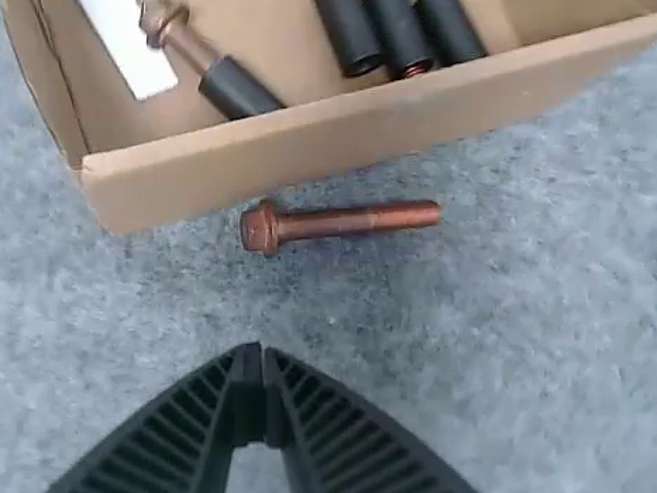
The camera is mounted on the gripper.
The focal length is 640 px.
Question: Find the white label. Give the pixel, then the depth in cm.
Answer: (123, 14), 23.5 centimeters

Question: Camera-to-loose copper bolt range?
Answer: 22.9 centimeters

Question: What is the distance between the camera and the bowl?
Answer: not in view

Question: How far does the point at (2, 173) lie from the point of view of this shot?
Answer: 21.6 centimeters

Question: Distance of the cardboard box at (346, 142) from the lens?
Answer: 20.2 centimeters

